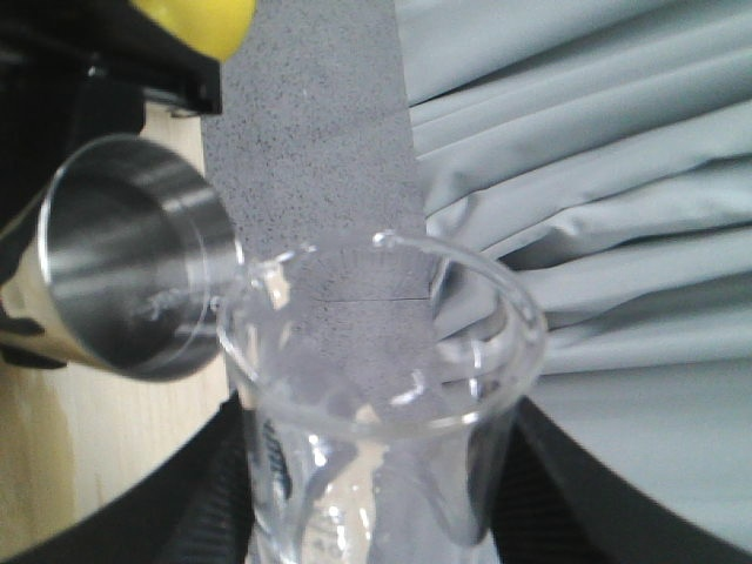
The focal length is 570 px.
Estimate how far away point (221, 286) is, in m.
0.132
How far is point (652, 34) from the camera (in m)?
0.515
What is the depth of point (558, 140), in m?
0.535
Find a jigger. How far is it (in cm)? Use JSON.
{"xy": [121, 257], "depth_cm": 12.4}
